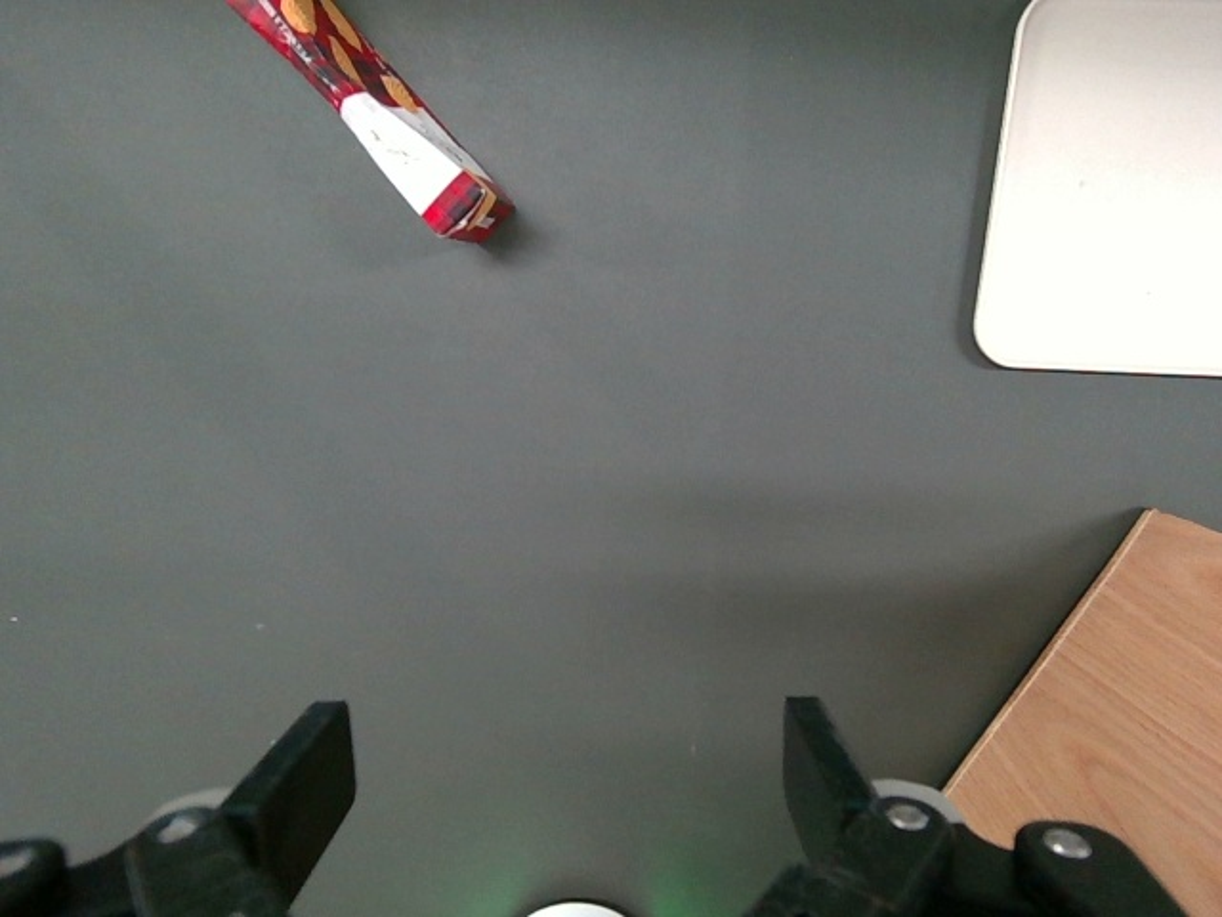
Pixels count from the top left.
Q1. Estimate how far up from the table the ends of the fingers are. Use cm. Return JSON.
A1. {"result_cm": 43.3}

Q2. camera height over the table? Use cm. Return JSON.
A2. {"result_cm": 57.9}

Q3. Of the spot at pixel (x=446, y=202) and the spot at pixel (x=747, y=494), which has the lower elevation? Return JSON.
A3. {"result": "spot at pixel (x=747, y=494)"}

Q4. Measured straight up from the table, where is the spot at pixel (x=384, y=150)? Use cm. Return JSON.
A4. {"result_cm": 10.0}

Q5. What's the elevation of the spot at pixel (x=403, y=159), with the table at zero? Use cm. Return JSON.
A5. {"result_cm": 10.1}

